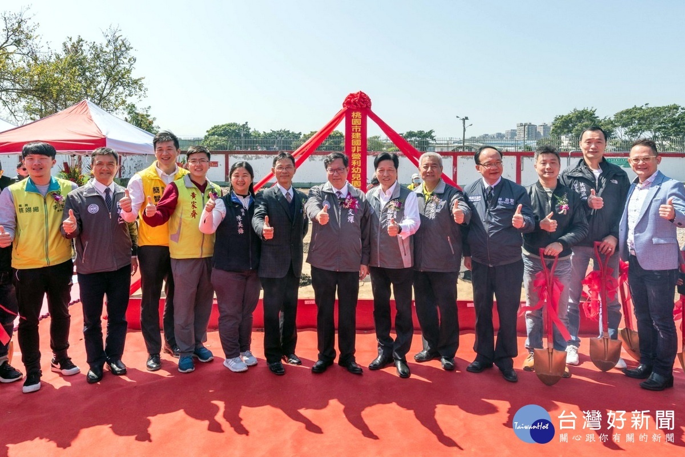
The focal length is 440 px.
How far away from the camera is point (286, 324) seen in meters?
3.09

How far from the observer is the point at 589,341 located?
3.45 metres

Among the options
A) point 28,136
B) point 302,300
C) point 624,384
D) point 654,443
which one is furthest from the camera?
point 28,136

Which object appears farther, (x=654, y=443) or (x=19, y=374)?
(x=19, y=374)

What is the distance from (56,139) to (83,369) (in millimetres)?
3909

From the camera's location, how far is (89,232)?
2.77 meters

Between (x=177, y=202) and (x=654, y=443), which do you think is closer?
(x=654, y=443)

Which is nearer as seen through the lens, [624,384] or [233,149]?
[624,384]

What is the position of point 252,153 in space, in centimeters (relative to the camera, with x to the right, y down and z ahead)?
(-437, -362, 2123)

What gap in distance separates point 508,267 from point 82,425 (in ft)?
8.71

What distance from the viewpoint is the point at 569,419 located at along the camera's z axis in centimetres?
239

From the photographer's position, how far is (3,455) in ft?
6.82

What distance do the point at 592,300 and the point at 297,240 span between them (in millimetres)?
2129

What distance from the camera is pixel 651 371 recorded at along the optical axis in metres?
2.91

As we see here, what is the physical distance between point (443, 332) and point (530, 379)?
0.62m

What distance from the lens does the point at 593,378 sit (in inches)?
115

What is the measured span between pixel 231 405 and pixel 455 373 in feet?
4.79

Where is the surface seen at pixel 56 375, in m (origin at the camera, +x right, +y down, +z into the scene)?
(-1.92, 0.98, 2.94)

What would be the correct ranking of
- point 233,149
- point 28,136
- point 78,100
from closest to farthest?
point 28,136 < point 78,100 < point 233,149

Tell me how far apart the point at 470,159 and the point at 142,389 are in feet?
63.2

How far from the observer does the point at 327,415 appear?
2438 millimetres

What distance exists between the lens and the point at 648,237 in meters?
2.77

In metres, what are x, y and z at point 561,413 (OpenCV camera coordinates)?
(1.22, 1.03, 2.46)
